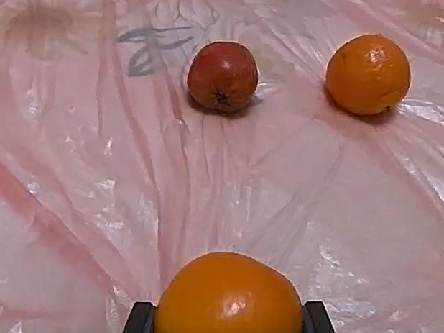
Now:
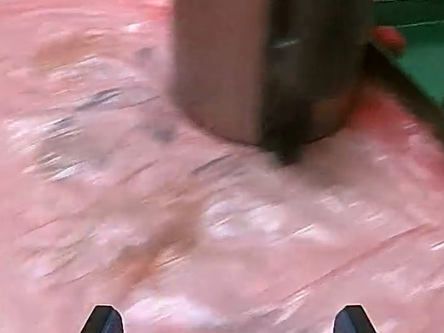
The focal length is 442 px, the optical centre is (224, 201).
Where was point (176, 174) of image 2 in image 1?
out of view
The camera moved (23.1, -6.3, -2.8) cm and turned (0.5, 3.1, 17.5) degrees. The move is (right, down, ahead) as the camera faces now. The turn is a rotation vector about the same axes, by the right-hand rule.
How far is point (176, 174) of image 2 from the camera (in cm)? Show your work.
Match in image 1: out of view, so can't triangulate
Depth by eye ≈ 26.7 cm
